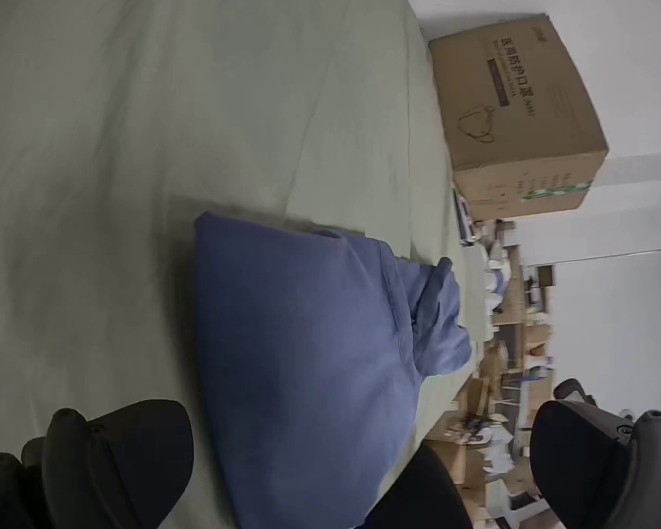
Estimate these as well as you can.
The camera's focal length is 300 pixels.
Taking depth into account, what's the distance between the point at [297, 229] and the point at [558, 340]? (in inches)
Just about 133.6 inches.
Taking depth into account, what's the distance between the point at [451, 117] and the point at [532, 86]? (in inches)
Just about 11.7 inches.
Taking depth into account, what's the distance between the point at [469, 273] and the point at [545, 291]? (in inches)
Just about 101.9 inches.
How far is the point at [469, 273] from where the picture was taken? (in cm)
Roughly 81.4 centimeters.
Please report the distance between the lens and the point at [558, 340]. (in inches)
The camera is 98.1 inches from the point at [558, 340].
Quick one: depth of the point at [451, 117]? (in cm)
About 84.3 centimeters from the camera.
